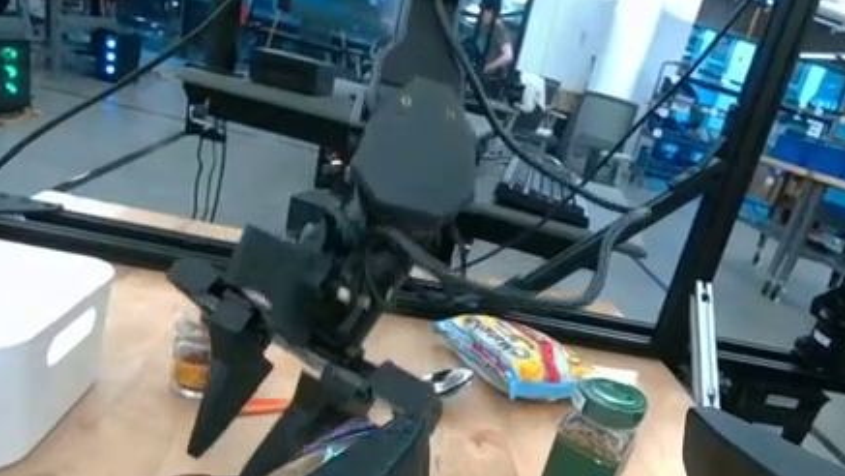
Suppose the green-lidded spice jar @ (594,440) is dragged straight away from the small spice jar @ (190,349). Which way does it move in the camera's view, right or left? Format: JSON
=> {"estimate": "right"}
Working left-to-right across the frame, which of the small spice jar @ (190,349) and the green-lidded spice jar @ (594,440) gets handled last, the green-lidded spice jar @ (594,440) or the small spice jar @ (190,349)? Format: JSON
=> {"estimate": "the green-lidded spice jar"}
